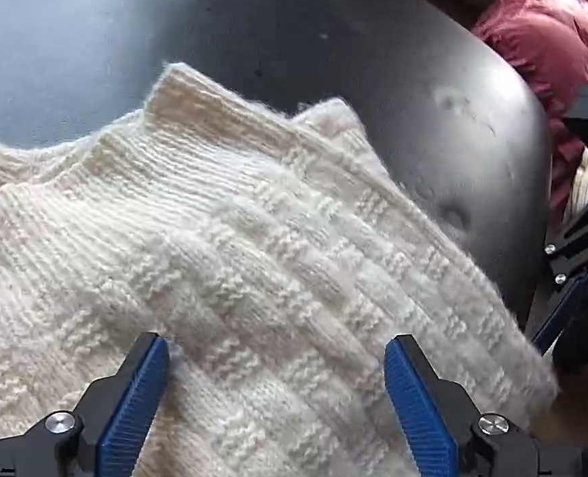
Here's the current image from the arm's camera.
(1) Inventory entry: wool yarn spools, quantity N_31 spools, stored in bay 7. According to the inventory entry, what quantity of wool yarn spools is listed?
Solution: N_31 spools
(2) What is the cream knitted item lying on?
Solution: It is lying on a dark, shiny surface.
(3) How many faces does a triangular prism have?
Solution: Five faces
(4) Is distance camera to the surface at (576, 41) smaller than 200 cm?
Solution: yes
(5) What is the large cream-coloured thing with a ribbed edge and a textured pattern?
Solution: It is a knitted garment that looks like a sweater.
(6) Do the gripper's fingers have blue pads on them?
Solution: Yes, the gripper's fingers have blue pads.
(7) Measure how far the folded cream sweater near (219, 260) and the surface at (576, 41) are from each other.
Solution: 99.5 cm
